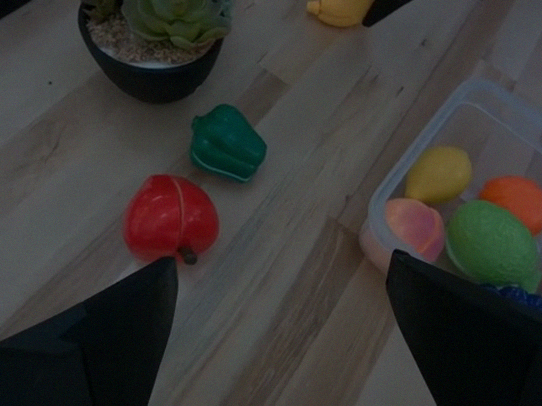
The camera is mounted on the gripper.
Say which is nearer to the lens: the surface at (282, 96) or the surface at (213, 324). The surface at (213, 324).
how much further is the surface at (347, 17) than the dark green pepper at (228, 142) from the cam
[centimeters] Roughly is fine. 12 centimetres.
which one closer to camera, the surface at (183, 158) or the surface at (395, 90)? The surface at (183, 158).
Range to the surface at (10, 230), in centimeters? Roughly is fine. 23 centimetres.
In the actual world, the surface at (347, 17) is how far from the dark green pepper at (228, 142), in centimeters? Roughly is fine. 22 centimetres.
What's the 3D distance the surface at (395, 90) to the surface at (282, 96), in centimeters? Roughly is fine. 11 centimetres.
